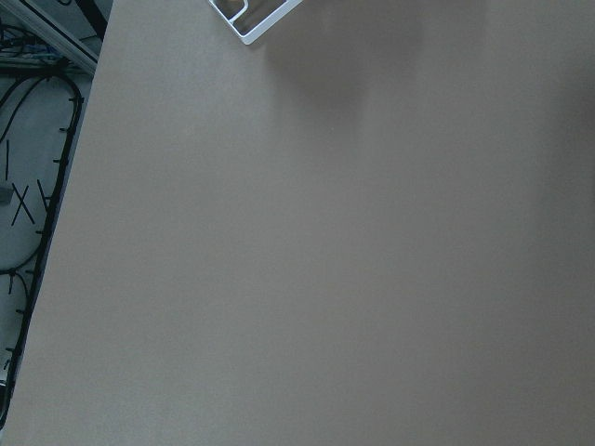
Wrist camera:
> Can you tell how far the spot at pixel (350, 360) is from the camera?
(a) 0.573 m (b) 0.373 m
b
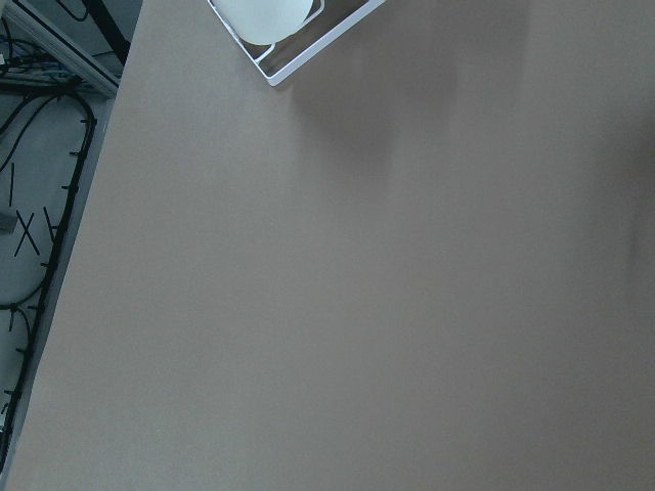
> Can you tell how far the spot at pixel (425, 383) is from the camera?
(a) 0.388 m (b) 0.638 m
a
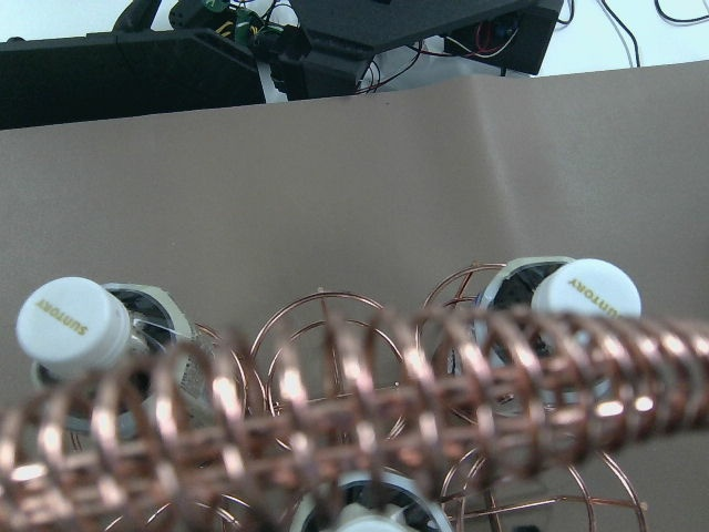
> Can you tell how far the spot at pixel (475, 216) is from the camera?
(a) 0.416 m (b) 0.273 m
a
